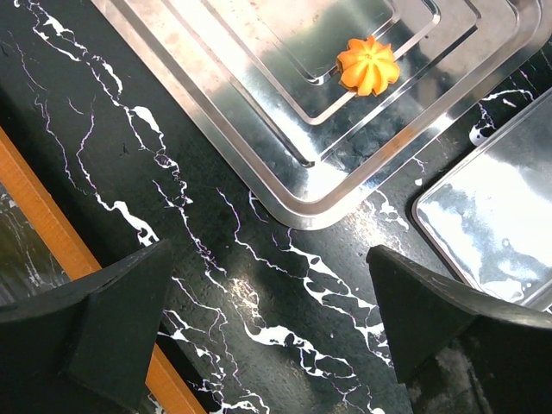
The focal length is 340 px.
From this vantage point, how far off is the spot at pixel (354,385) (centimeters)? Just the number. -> 24.9
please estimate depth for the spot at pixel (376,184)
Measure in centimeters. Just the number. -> 24.4
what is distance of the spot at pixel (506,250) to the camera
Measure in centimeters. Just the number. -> 24.9
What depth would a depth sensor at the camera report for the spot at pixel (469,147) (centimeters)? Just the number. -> 25.2
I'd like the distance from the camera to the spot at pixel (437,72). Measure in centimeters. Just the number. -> 25.2
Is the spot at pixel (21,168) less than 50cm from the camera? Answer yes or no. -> yes
